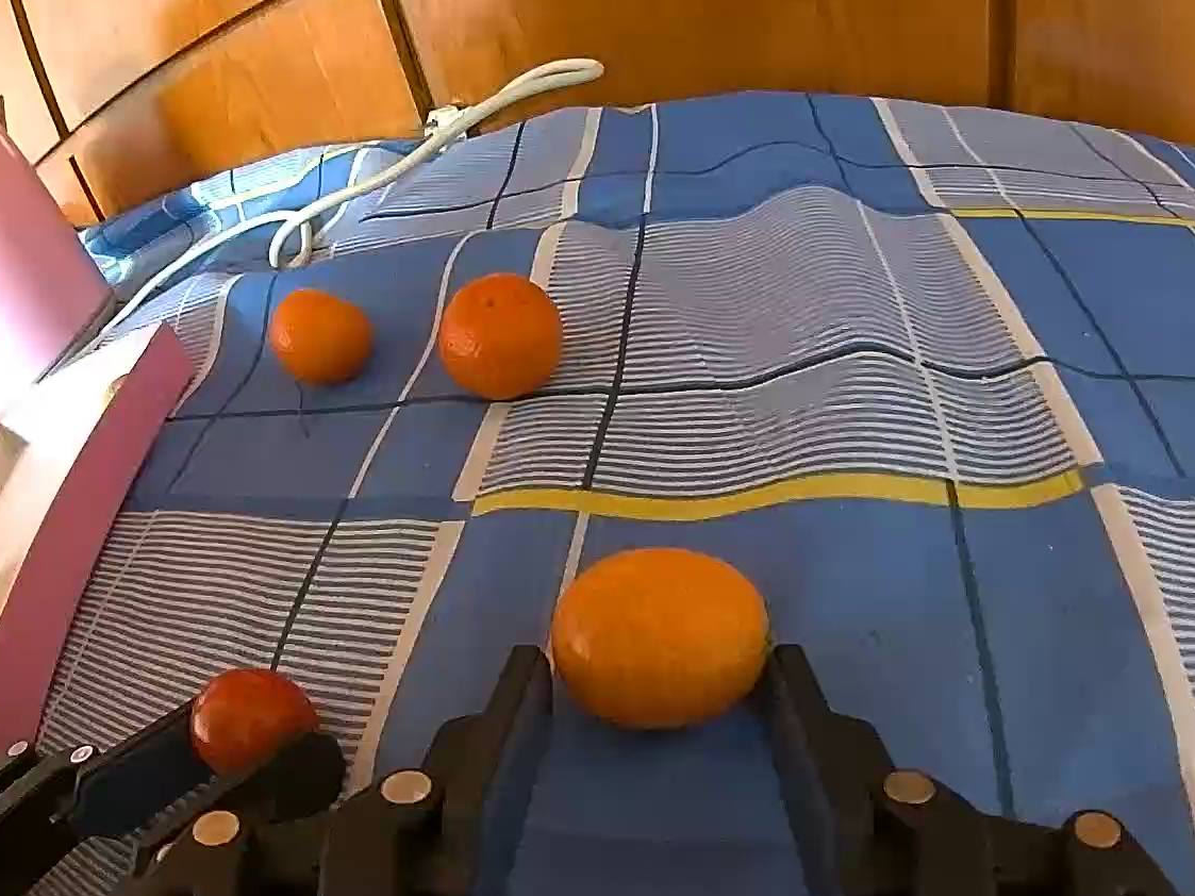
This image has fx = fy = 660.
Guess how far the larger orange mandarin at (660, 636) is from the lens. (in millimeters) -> ~105 millimeters
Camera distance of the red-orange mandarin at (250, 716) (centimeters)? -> ~11.5 centimeters
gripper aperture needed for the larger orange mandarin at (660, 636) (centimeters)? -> ~3.9 centimeters
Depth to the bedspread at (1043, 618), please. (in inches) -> ~4.8 inches
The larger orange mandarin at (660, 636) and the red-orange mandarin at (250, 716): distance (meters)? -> ~0.091 meters
